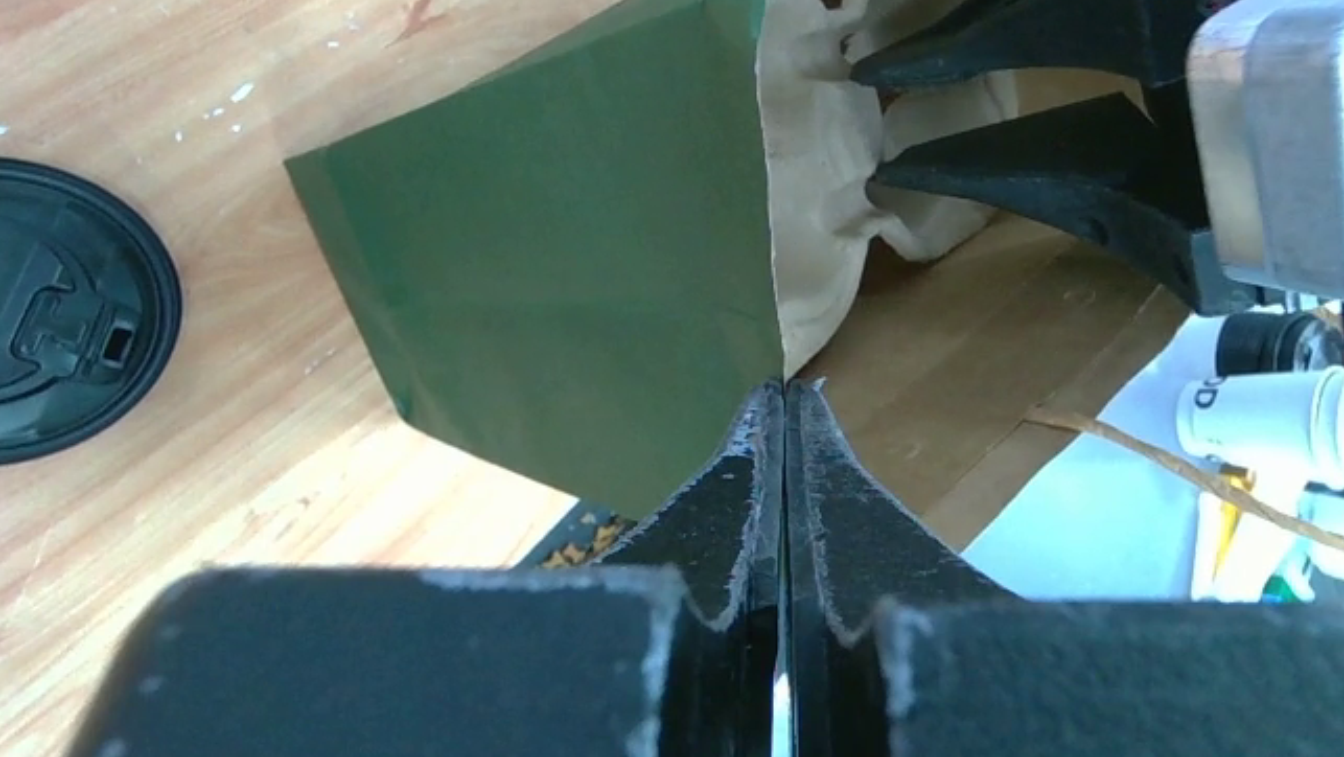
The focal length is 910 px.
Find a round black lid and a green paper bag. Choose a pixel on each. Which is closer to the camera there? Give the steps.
Round black lid: pixel (36, 283), depth ≈ 27.8 cm
Green paper bag: pixel (546, 216), depth ≈ 20.8 cm
Comparison: 20.8 < 27.8
Closer: green paper bag
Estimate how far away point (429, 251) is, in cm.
26.6
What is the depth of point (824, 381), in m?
0.254
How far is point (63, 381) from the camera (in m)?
0.280
